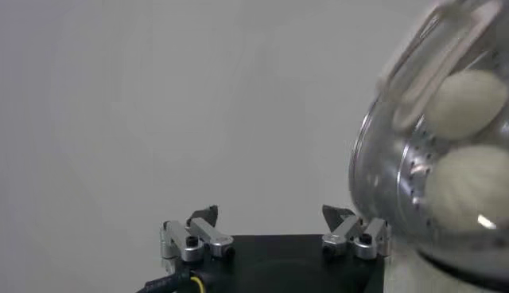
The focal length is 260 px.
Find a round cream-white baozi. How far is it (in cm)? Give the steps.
Position in the image: (467, 102)
Opposite edges: (442, 82), (486, 125)
Span in the image = sqrt((486 - 442)^2 + (125 - 82)^2) = 62 px
Real span: about 6.4 cm
Distance from the camera = focal length * real span / span in the image = 260 * 6.4 / 62 = 26.8 cm
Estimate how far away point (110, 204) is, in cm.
66.2
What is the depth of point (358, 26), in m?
0.552
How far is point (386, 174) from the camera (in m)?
0.330
